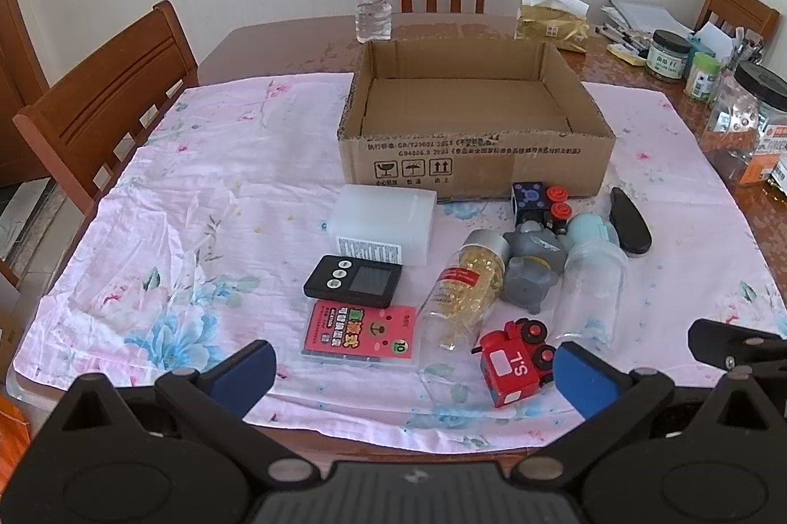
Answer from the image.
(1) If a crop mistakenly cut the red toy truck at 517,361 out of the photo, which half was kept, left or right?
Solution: left
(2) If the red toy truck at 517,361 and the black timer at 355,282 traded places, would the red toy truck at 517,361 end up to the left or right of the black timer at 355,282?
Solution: left
